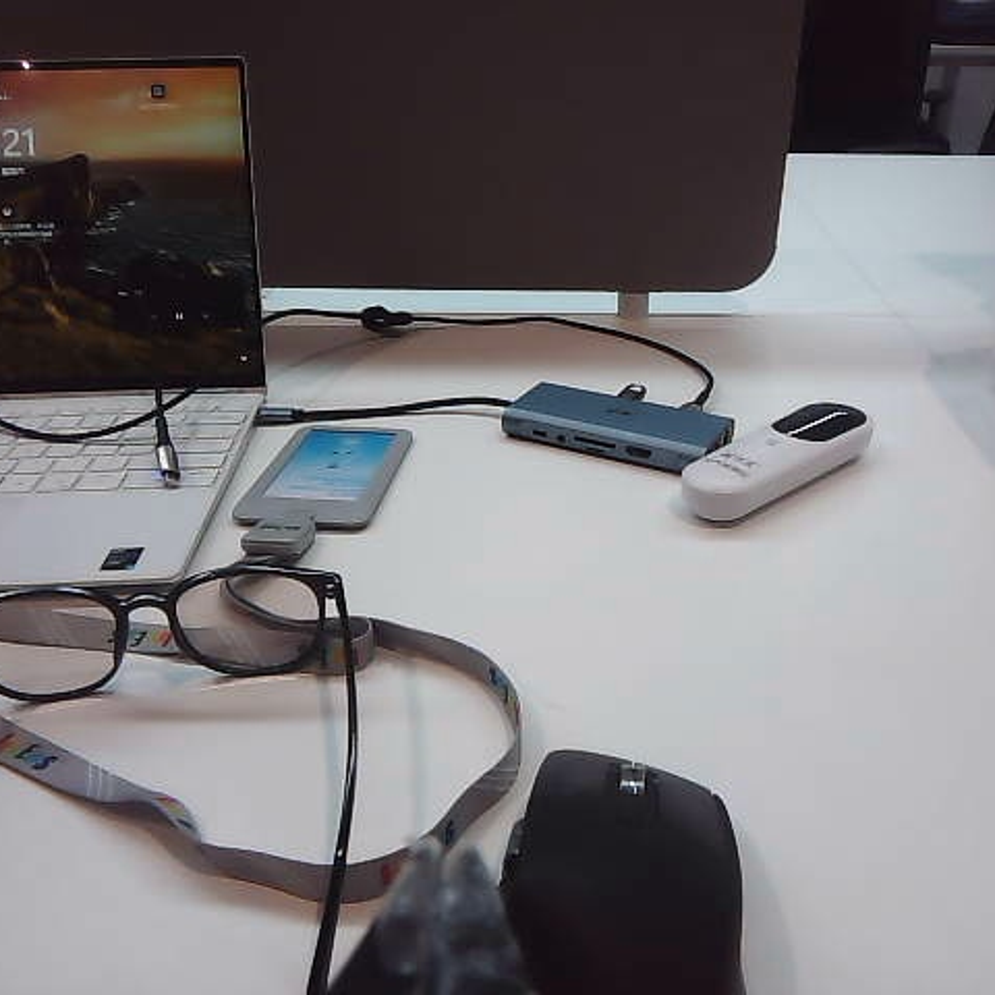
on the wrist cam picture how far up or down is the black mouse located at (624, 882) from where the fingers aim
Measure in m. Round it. down: 0.11
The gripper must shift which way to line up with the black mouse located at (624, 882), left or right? right
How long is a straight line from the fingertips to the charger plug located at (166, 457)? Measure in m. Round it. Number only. 0.43
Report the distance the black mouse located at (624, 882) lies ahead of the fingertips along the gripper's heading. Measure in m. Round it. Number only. 0.08
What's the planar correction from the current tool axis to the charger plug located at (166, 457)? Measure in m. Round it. left: 0.19, down: 0.16
